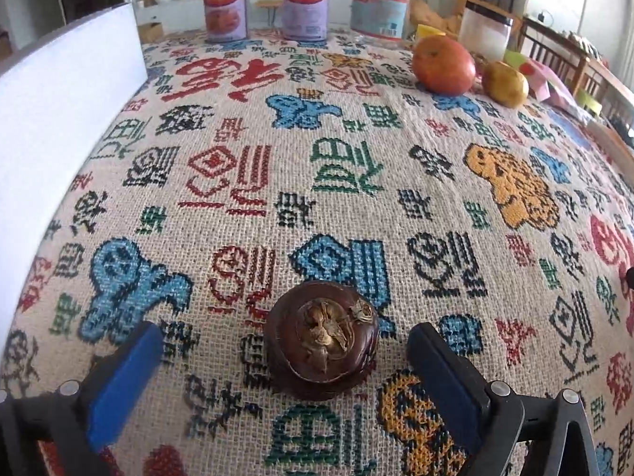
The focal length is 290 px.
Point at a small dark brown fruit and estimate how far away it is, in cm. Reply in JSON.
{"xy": [320, 331], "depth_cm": 9.0}
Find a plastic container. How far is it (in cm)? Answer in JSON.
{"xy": [302, 1], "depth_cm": 28.7}
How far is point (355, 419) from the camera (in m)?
0.092
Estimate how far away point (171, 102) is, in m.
0.229
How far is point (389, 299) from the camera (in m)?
0.121
